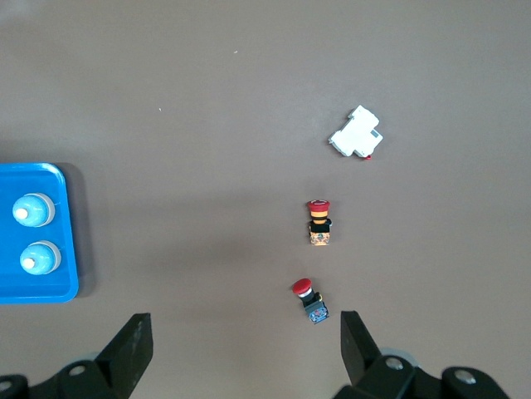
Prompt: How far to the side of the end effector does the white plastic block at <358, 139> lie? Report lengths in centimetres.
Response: 16.7 cm right

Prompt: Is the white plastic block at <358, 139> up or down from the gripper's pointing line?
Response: up

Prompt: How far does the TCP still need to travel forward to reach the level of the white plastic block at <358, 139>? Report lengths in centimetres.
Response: 38.8 cm

